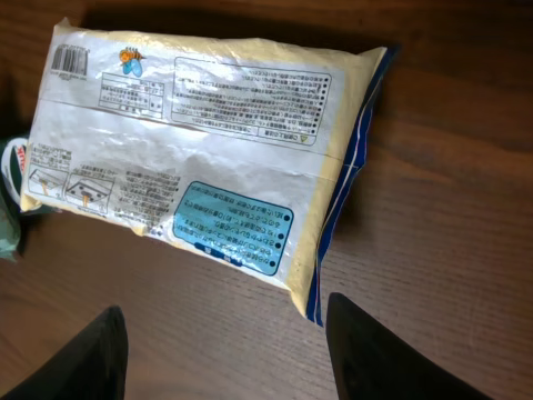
Query: how far to strafe and how far to raise or lower to aim at the packet at <199, 132>
Use m. Number only. Use signs: + is left and down.
Result: (0.010, -0.024)
Query: How far is the fingertip position from the barcode at <70, 60>, in m? Number only.
Result: 0.173
Query: Tell me the along-axis distance from the gripper's tips to the packet at <199, 132>. Use m. Number only.
Result: 0.113
